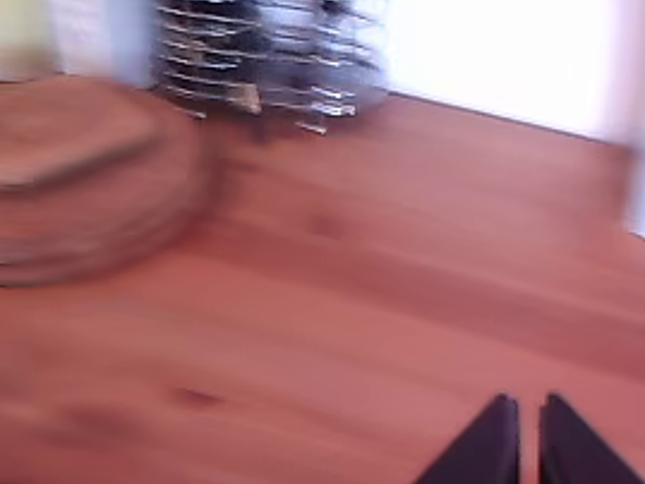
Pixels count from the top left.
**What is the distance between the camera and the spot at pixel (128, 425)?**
539 mm

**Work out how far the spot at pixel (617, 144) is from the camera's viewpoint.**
741 mm

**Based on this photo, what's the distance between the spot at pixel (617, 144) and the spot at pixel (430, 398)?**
289 mm

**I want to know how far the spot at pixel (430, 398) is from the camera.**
544 mm

